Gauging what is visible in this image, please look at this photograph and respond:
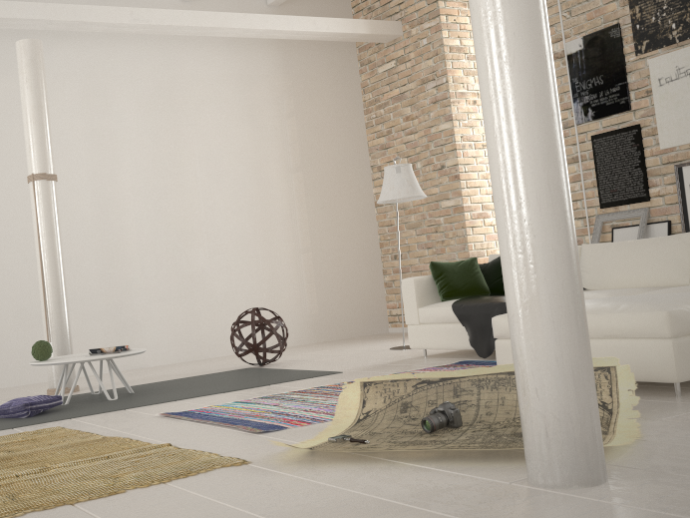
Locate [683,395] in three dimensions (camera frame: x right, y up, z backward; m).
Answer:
(1.58, -0.65, -4.52)

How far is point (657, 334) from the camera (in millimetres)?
4468

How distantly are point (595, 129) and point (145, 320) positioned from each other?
4.88 m

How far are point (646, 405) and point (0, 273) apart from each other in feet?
21.1

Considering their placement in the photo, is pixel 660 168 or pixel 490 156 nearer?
pixel 490 156

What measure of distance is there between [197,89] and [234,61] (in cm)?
62

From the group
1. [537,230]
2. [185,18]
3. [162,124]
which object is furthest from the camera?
[162,124]

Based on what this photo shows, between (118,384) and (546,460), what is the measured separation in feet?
18.0

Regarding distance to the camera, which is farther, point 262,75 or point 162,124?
point 262,75

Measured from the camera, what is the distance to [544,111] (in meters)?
2.94

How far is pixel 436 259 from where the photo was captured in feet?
34.5

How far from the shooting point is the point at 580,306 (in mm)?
2950

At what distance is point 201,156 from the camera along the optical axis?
10.0 meters

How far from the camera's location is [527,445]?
298cm

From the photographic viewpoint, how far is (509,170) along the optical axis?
2.95 metres

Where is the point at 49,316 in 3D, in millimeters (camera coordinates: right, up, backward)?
(-2526, -500, -7372)

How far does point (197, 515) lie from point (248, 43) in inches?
328

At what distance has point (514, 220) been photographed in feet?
9.67

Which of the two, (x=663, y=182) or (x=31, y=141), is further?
(x=663, y=182)

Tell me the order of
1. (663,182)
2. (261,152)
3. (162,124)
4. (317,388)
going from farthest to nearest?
1. (261,152)
2. (162,124)
3. (663,182)
4. (317,388)

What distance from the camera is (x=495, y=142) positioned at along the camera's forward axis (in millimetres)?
2981

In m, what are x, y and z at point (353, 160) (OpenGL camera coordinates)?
(0.10, 1.23, -11.22)

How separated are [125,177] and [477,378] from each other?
6065 millimetres
